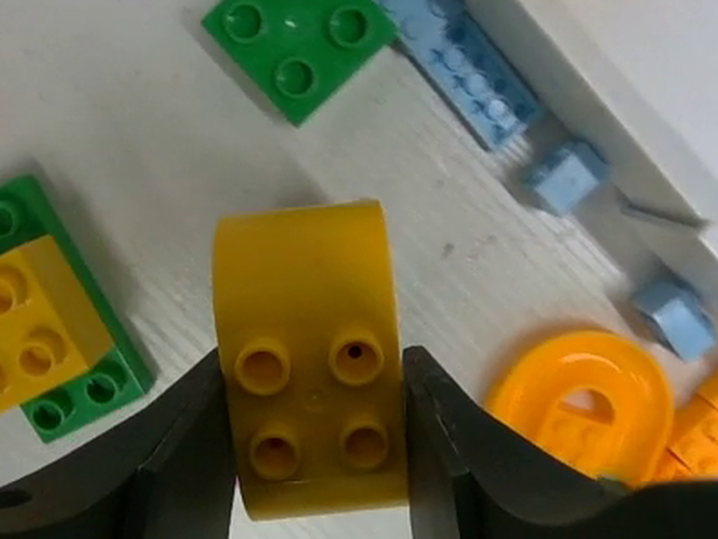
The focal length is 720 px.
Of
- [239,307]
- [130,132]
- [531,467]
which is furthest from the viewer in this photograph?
[130,132]

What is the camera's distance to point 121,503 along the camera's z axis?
73 millimetres

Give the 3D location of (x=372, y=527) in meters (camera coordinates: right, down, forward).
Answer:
(0.004, 0.073, 0.202)

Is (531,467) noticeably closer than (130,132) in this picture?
Yes

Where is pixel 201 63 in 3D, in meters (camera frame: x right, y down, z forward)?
(-0.039, -0.050, 0.173)

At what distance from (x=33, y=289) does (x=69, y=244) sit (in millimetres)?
26

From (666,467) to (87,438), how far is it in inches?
6.21

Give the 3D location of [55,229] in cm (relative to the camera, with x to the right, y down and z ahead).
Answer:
(-7.5, -1.0, 17.4)

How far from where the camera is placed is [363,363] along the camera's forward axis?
0.125 m

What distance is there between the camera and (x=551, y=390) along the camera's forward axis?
0.615 feet

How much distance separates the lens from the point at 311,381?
0.125 m

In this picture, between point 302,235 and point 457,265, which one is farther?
point 457,265

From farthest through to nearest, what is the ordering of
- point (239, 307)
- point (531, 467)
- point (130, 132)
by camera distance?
point (130, 132) → point (239, 307) → point (531, 467)

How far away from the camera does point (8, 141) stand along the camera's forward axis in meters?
0.175

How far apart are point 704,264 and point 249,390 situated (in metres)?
0.102

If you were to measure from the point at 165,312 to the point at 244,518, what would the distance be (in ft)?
0.207

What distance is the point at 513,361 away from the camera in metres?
0.193

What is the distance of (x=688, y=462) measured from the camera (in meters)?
0.192

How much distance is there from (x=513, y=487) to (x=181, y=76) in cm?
13.4

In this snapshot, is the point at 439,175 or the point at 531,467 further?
the point at 439,175

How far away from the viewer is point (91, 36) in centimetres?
17.1

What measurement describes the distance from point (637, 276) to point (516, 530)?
0.505 feet

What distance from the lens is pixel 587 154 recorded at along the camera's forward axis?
0.166 m
